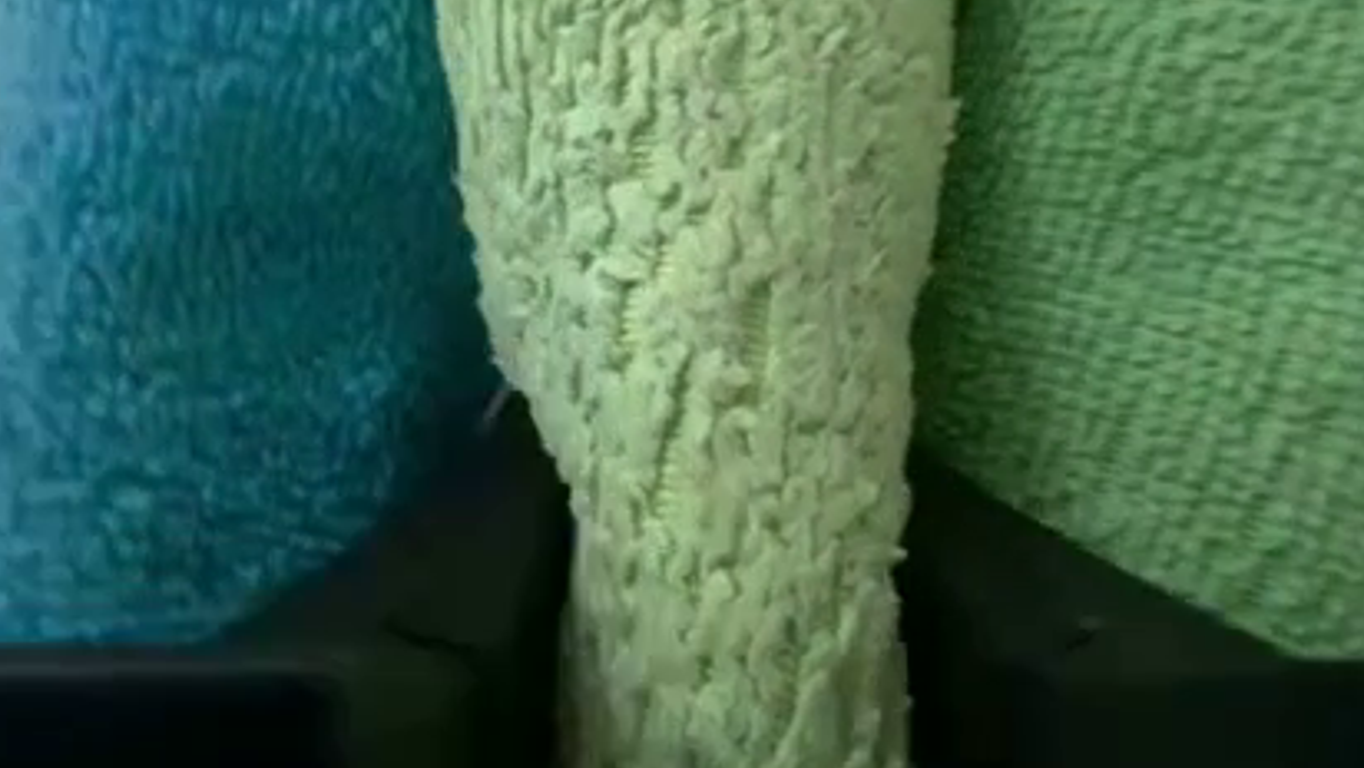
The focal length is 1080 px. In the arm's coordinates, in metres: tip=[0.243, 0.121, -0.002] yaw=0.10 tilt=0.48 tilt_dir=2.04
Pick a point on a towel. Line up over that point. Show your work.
Towel: pixel (210, 379)
Where the gripper would land: (697, 441)
Error right in the picture ≈ -0.039 m
Error up in the picture ≈ 0.007 m
Picture right, in the arm's axes = (cos(yaw), sin(yaw)) = (cos(0.10), sin(0.10)) = (0.995, 0.100)
Picture up, in the arm's axes = (-sin(yaw), cos(yaw)) = (-0.100, 0.995)
Move = error right × picture right + error up × picture up = -0.039 × (0.995, 0.100) + 0.007 × (-0.100, 0.995) = (-0.040, 0.003) m
Target = tip + move = (0.243, 0.121) + (-0.040, 0.003) = (0.203, 0.124) m
Length of the move = √((-0.040)² + 0.003²) = 0.040 m
Lined up already (within 0.02 m)? 0.040 ≥ 0.02, so no
